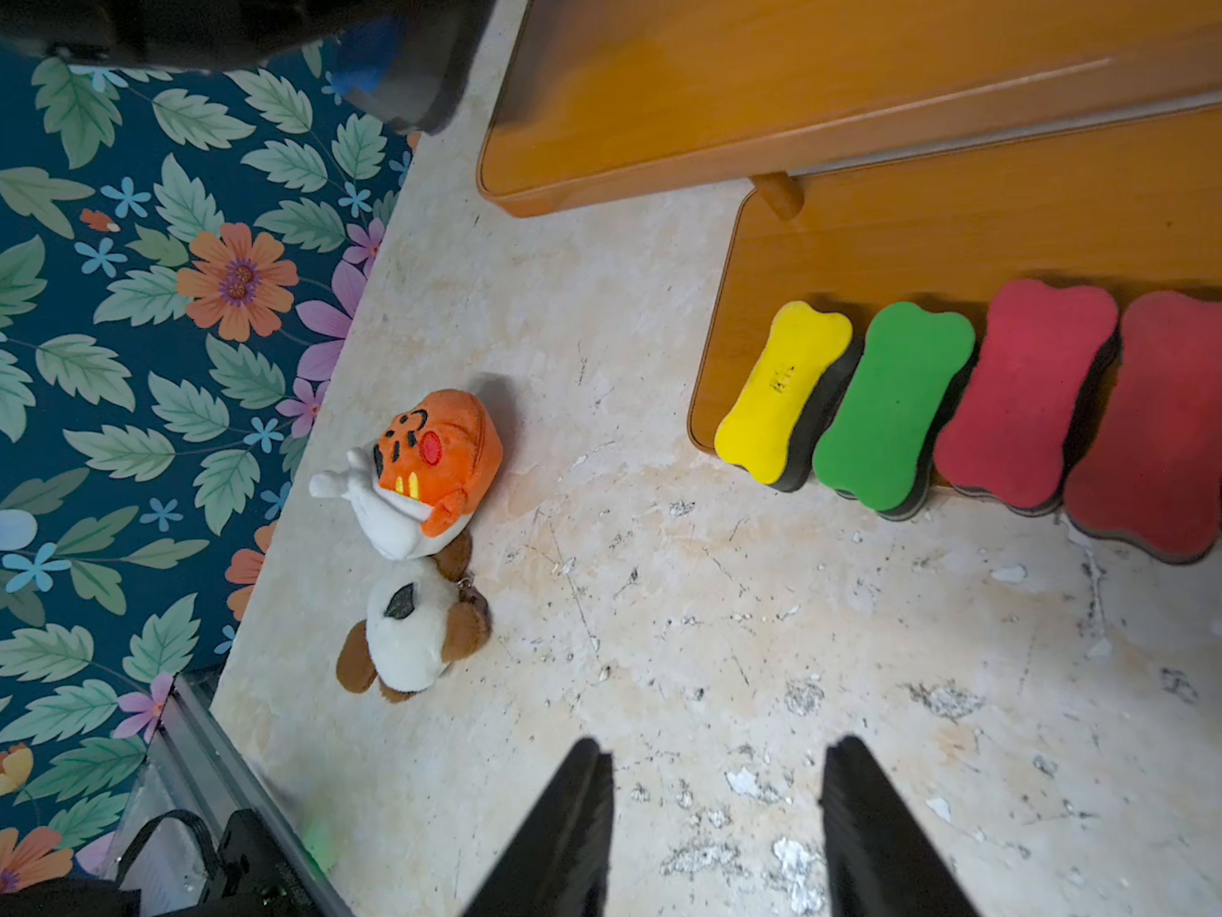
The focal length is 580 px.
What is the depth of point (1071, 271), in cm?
20.9
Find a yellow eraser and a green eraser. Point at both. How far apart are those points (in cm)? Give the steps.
Yellow eraser: pixel (785, 398), depth ≈ 23.3 cm
Green eraser: pixel (872, 460), depth ≈ 20.8 cm
Difference across the image ≈ 3.5 cm
Depth difference = 23.3 - 20.8 = 2.5 cm
Total distance = sqrt(difference across the image^2 + depth difference^2) = sqrt(3.5^2 + 2.5^2) = 4.3 cm
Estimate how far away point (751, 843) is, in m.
0.225
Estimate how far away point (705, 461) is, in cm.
28.6
